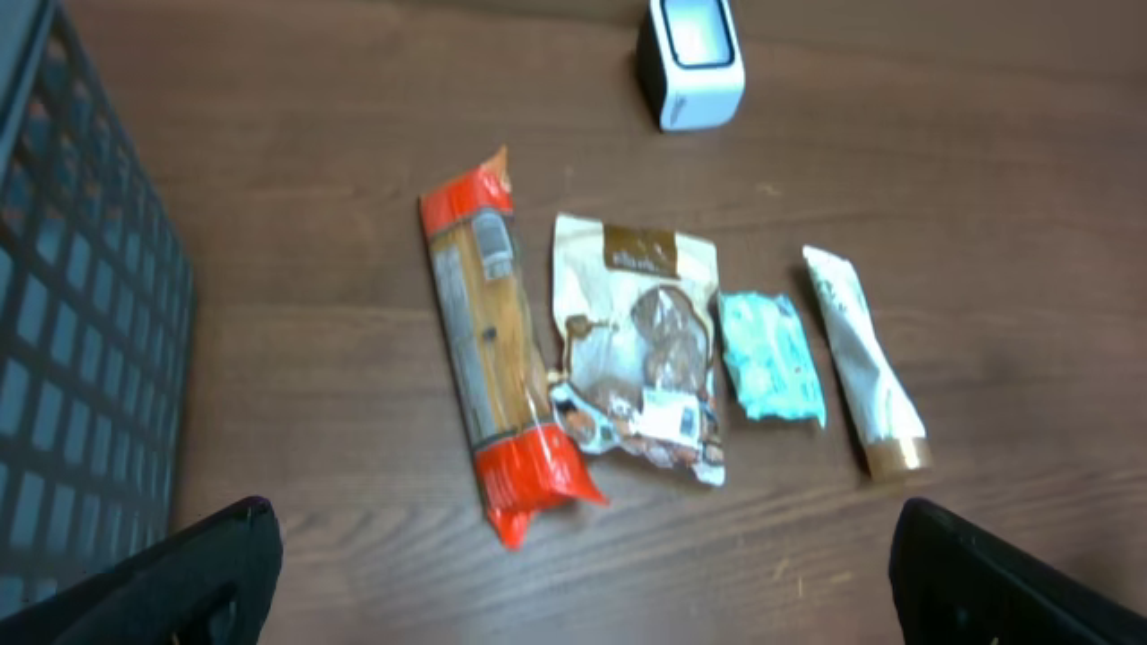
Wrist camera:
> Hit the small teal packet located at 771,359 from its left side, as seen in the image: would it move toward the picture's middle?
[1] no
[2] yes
1
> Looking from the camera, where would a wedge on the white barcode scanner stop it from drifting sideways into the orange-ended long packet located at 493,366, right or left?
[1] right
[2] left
2
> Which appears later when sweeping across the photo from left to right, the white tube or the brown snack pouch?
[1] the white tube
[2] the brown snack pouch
1
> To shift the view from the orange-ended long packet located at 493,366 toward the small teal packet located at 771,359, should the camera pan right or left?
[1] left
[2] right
2
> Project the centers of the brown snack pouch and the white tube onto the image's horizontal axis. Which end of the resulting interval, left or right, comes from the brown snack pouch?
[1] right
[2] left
2
